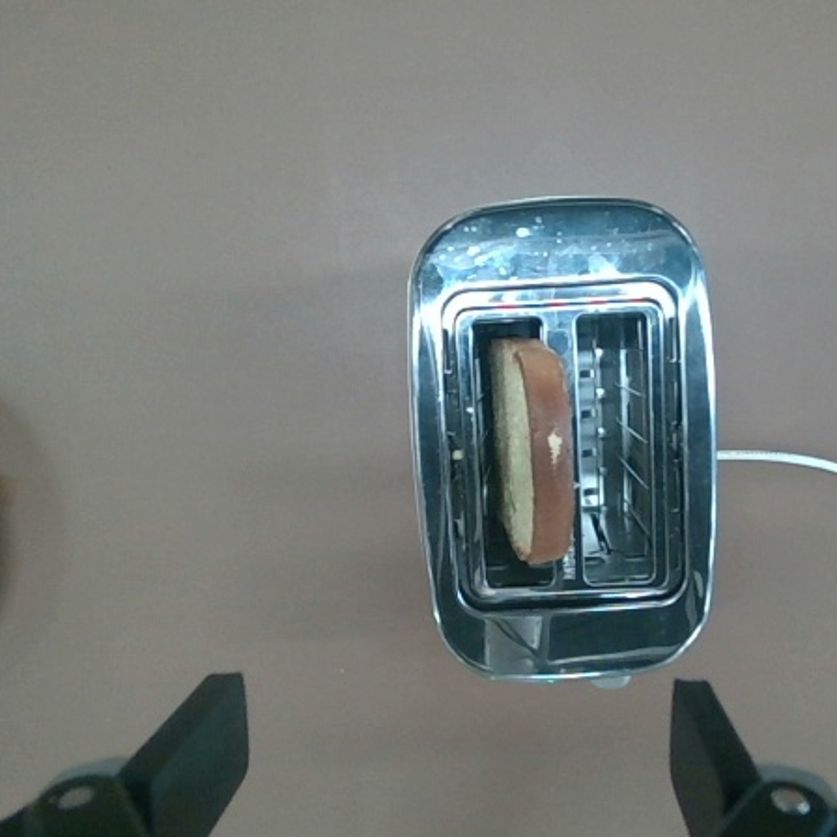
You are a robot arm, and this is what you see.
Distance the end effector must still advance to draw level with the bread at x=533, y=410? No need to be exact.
0.16 meters
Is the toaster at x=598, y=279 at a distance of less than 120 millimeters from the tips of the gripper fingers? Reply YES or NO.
NO
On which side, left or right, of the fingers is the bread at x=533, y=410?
Right
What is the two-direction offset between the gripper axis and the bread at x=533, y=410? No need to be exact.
Right by 0.02 meters, up by 0.05 meters
